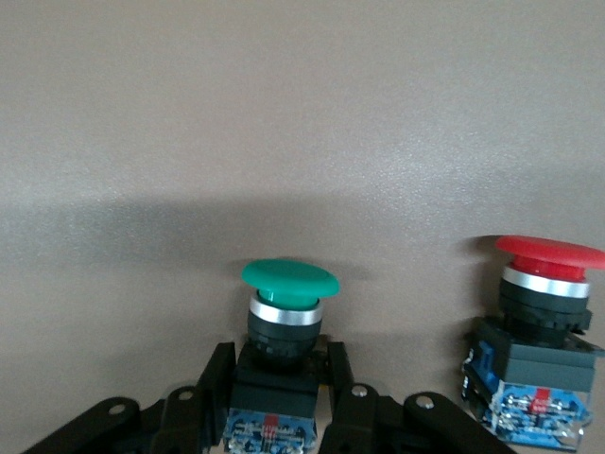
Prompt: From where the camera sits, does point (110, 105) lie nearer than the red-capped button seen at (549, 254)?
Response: no

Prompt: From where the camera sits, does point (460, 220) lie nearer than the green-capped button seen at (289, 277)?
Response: no

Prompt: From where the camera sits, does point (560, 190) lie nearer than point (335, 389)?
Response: no

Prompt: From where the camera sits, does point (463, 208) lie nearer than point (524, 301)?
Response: no

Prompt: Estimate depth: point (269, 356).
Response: approx. 134 millimetres

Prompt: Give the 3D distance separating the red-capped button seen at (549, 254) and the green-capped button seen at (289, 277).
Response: approx. 95 millimetres

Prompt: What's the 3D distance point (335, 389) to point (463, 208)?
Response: approx. 94 millimetres

